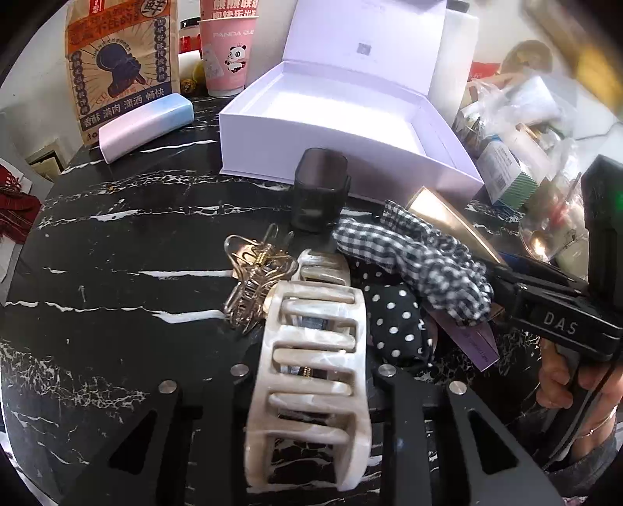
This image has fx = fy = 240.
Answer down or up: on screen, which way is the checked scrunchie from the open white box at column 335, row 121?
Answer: Down
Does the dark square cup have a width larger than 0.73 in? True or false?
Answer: True
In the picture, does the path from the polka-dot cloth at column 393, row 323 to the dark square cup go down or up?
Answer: Up
